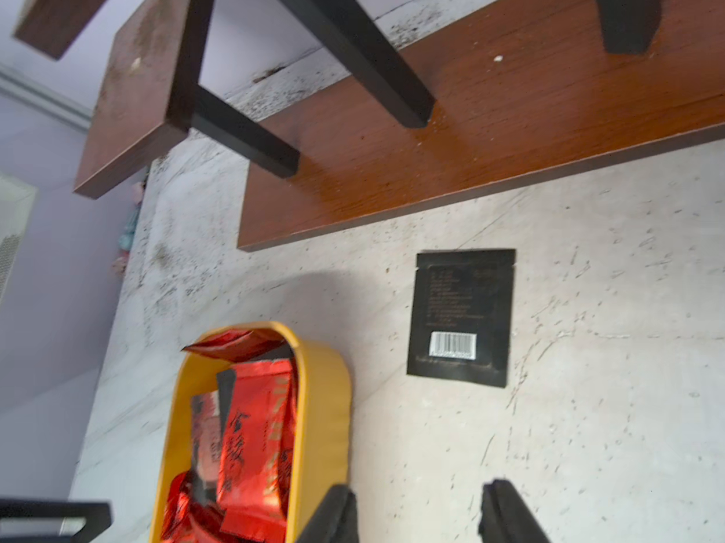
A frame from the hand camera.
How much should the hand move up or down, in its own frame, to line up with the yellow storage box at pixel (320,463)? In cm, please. 13 centimetres down
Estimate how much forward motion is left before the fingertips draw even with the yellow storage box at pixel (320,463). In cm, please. 12 centimetres
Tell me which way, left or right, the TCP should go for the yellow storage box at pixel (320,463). left
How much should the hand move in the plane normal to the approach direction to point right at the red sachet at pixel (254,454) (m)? 0.11 metres to the left / 0.12 metres down
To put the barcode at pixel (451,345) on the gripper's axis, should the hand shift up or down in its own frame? down
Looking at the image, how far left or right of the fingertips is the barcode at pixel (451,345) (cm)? 2 centimetres to the right
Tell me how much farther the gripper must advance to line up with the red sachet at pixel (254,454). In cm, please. 12 centimetres
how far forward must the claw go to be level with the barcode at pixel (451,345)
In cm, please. 17 centimetres
